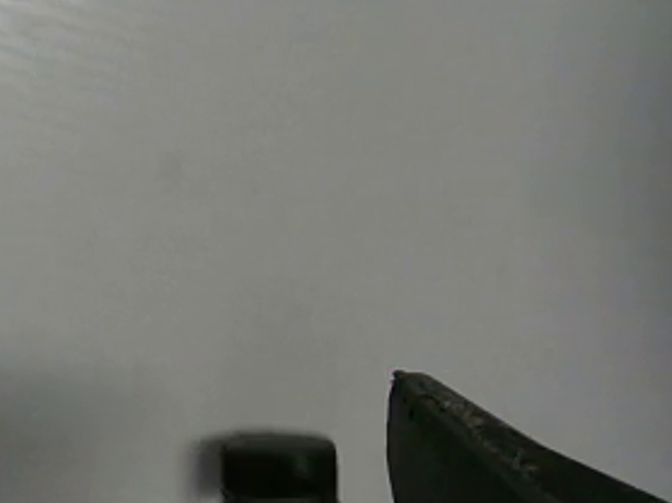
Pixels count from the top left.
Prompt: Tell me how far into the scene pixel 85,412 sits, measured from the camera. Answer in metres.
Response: It's about 0.227 metres away.

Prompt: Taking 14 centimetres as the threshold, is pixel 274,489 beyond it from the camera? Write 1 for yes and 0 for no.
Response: 1

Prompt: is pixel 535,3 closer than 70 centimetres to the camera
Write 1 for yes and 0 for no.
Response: 1

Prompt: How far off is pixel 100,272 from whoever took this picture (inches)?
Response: Roughly 8.8 inches.

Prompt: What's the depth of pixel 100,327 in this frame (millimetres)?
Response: 226 millimetres.

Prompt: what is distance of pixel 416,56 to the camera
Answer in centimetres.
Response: 27.7 centimetres or so.

